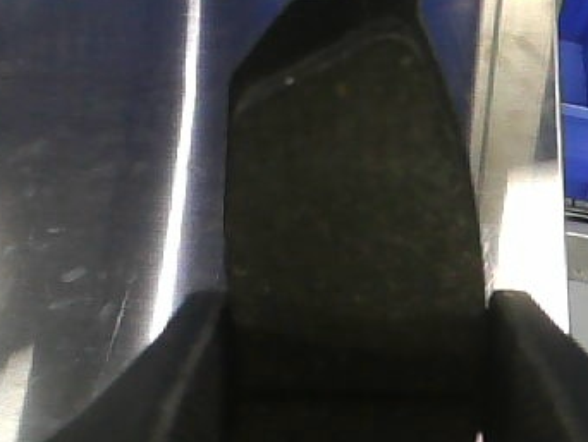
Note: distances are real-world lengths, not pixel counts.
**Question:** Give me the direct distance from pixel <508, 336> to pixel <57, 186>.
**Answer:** approx. 13.4 inches

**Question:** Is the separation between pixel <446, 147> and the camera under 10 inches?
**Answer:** yes

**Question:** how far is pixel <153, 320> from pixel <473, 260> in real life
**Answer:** approx. 10.7 inches

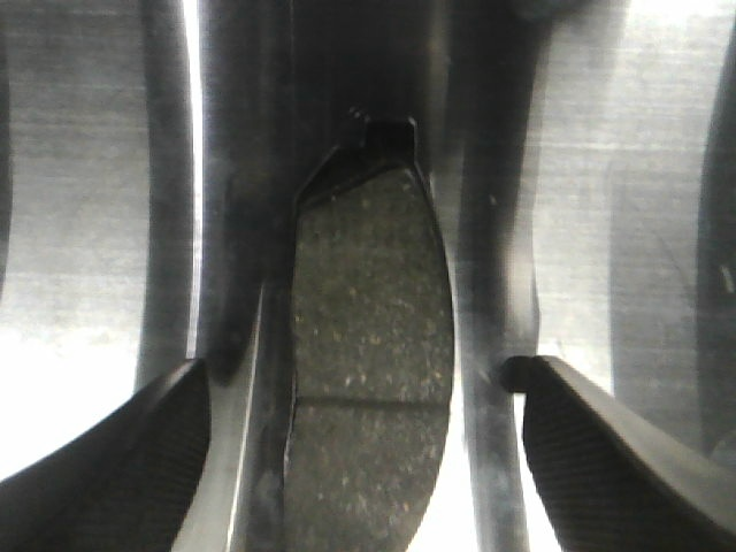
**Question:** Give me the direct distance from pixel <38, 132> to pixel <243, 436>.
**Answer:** approx. 3.3 inches

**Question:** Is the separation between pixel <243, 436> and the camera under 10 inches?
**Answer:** yes

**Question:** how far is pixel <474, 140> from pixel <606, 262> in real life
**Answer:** approx. 1.7 inches

